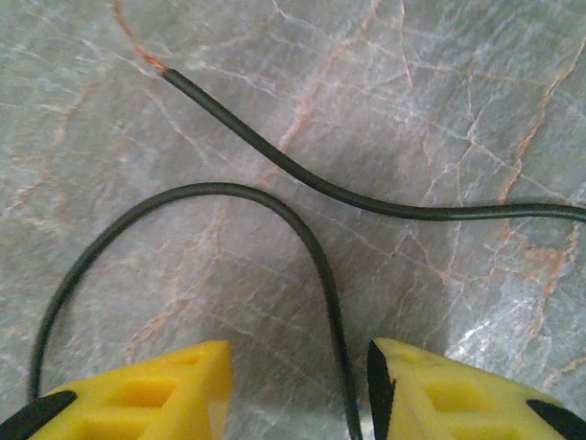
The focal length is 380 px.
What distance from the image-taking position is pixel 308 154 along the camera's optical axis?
97 millimetres

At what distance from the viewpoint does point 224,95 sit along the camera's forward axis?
0.324ft

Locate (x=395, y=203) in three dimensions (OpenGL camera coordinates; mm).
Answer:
(26, 4, -96)

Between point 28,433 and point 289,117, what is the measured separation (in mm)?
81

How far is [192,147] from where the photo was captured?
0.331 feet

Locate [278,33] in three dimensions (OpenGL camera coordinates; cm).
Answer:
(-0.4, 4.8, -9.6)

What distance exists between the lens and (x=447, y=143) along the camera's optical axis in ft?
0.305

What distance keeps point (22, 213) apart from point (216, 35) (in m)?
0.076

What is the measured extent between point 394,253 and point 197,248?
0.053m

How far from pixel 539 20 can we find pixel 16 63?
0.137 meters

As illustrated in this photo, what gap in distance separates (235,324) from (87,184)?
0.188 feet

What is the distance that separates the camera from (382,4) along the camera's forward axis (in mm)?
92

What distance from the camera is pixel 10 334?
0.112 m

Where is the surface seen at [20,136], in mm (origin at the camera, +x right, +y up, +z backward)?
(-78, 24, -107)

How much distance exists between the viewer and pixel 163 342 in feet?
0.348

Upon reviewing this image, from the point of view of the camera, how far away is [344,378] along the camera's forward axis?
0.100 metres

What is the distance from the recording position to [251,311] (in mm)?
102

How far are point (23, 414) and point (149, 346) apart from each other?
0.154ft
